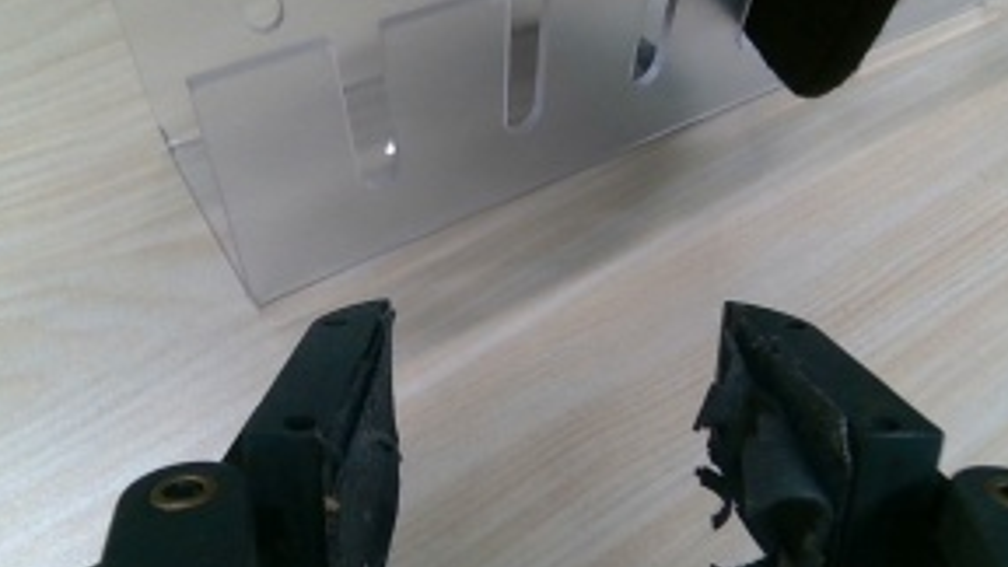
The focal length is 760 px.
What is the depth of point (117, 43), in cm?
23.9
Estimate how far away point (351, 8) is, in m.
0.208
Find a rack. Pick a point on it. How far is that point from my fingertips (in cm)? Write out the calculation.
Where the fingertips would meet: pixel (558, 376), depth ~ 11.4 cm
Rack: pixel (453, 117), depth ~ 16.8 cm
Ahead = object depth - fingertip depth = 16.8 - 11.4 = 5.4 cm
Right of the fingertips ~ -1.9 cm
Down from the fingertips ~ -5.4 cm
Total distance = sqrt(ahead**2 + right**2 + down**2) = sqrt(5.4**2 + (-1.9)**2 + (-5.4)**2) = 7.9 cm
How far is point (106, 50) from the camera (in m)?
0.237
